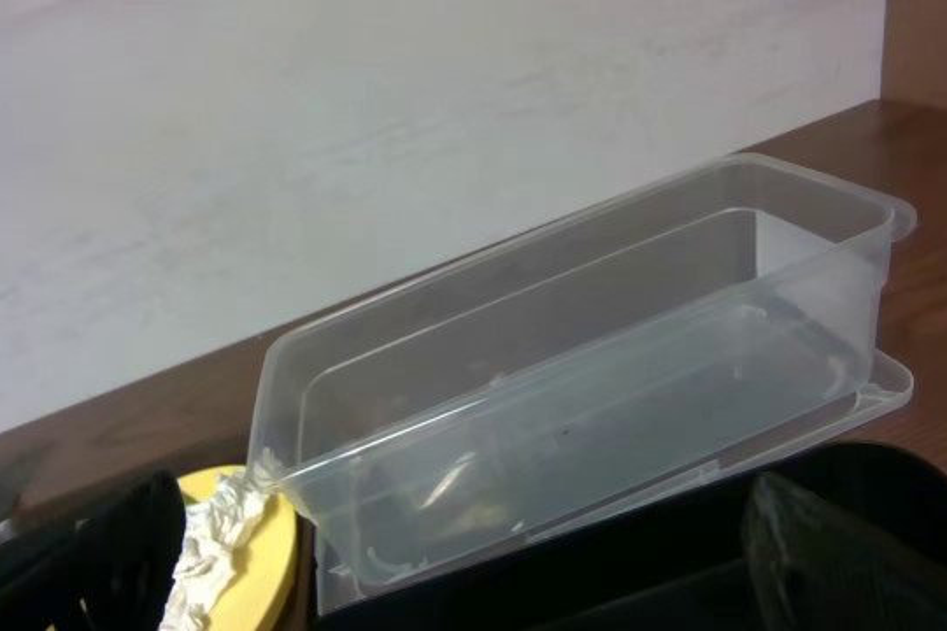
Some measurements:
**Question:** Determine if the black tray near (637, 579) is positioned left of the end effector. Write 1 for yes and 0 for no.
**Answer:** 0

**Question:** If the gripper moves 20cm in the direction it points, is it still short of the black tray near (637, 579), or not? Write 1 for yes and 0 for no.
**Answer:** 0

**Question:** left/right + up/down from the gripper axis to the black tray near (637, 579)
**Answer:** right by 7.9cm, down by 13.8cm

